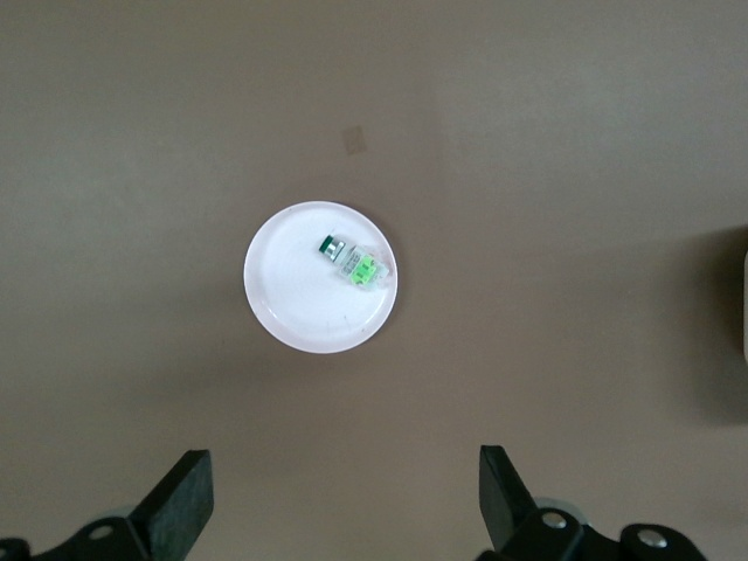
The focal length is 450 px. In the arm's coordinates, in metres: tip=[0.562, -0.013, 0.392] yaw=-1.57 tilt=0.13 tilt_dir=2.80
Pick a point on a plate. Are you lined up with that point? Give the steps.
Plate: at (310, 309)
Going straight down, the gripper lands at: (383, 269)
Offset right in the image ≈ -0.093 m
Offset up in the image ≈ -0.053 m
Image right, in the arm's axes = (cos(yaw), sin(yaw)) = (cos(-1.57), sin(-1.57)) = (0.001, -1.000)
Image up, in the arm's axes = (-sin(yaw), cos(yaw)) = (1.000, 0.001)
Move = offset right × image right + offset up × image up = -0.093 × (0.001, -1.000) + (-0.053) × (1.000, 0.001) = (-0.053, 0.093) m
New position = tip + move = (0.562, -0.013) + (-0.053, 0.093) = (0.509, 0.080) m
Distance to move = √((-0.053)² + 0.093²) = 0.107 m
Lined up (within 0.02 m)? 0.107 ≥ 0.02, so no
